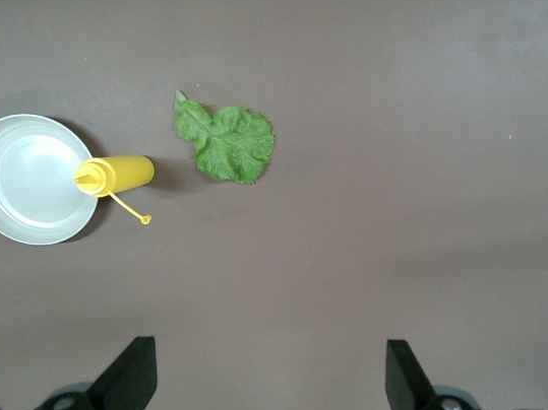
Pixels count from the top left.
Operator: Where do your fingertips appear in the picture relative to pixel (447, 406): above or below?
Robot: Above.
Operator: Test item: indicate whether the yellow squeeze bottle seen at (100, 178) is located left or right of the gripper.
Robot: Left.
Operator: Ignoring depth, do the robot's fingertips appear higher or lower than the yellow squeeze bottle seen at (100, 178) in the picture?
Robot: Lower.
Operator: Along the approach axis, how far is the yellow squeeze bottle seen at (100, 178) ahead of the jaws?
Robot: 0.305 m.
